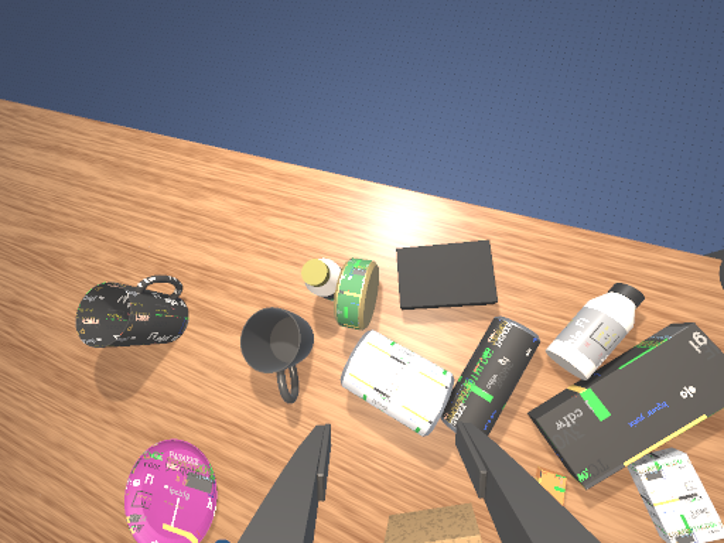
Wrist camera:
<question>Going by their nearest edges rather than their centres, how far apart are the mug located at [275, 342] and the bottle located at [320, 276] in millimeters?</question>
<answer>35</answer>
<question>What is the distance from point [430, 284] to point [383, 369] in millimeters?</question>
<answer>117</answer>
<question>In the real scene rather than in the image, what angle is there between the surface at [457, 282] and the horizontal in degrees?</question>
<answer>0</answer>
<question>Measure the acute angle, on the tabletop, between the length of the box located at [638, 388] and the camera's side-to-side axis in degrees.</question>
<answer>32</answer>
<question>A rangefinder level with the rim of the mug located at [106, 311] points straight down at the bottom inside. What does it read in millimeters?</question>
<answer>95</answer>
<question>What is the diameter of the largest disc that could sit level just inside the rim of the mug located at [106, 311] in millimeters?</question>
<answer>77</answer>
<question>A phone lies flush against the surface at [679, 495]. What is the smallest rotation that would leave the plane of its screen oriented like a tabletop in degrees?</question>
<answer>0</answer>
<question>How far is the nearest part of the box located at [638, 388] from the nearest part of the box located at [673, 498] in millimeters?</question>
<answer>10</answer>
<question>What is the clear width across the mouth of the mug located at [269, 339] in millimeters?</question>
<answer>73</answer>
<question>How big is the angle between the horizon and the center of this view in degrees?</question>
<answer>74</answer>
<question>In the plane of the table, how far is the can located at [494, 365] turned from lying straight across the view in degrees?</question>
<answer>58</answer>
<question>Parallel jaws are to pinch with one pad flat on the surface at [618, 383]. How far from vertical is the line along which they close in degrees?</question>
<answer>0</answer>
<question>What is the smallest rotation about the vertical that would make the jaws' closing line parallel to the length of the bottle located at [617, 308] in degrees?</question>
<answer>46</answer>
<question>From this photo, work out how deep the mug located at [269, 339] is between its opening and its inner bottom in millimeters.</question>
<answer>62</answer>
